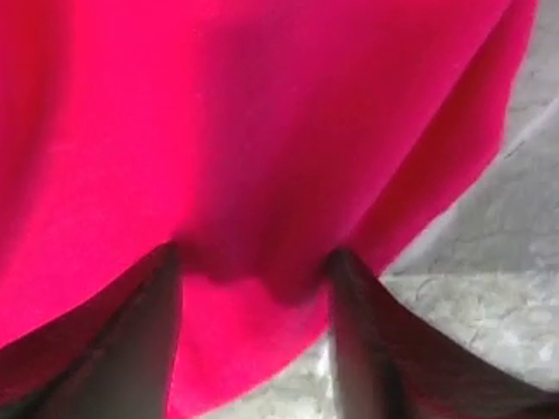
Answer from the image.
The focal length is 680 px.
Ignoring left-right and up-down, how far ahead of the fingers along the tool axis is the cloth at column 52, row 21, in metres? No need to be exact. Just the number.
0.02
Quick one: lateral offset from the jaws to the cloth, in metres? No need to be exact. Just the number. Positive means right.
-0.04
